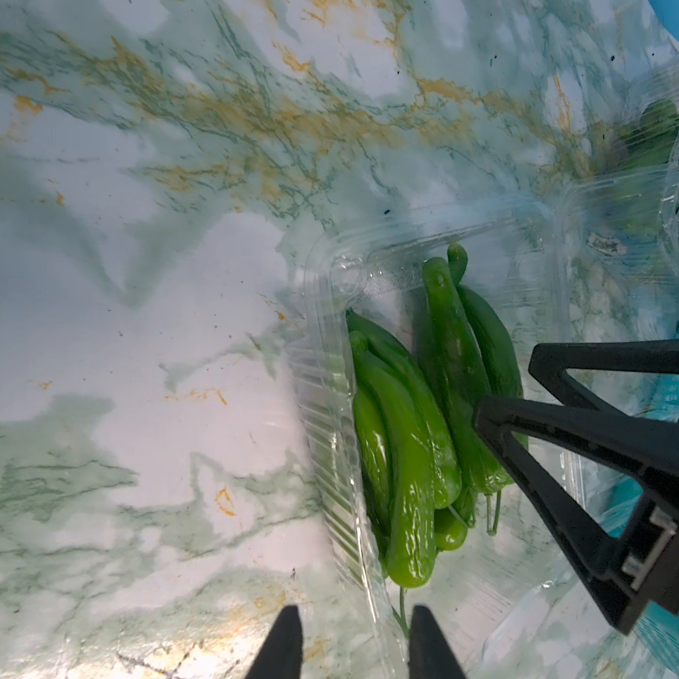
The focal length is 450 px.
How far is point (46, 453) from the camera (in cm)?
14.1
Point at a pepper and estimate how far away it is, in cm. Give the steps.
Position in the image: (412, 541)
Opposite edges: (385, 365), (421, 584)
Span in the image = √((421 - 385)² + (584 - 365)²) = 222 px
True span ≈ 8.6 cm
Distance = focal length · true span / span in the image = 450 · 8.6 / 222 = 17.4 cm
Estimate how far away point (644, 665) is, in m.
0.437
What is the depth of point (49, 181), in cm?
13.7
